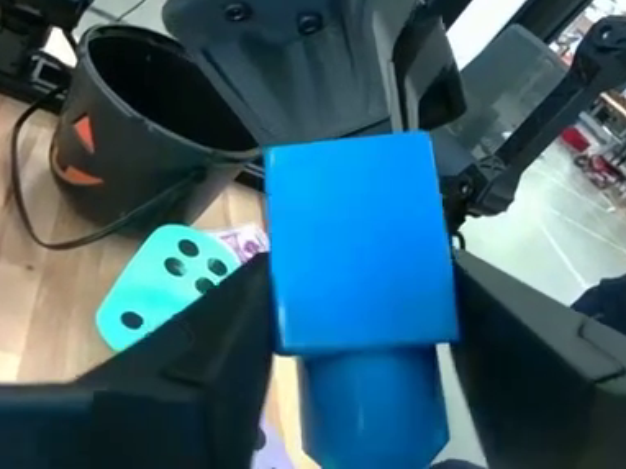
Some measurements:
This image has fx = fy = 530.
Grasp planning: width of the blue brick at <356, 223>? Use a full sentence. -> Measured across, the blue brick at <356, 223> comes to 3.1 centimetres.
Give me the range from the camera to the blue brick at <356, 223>. Use a full sentence. -> From where the picture was taken, the blue brick at <356, 223> is about 9.3 centimetres away.
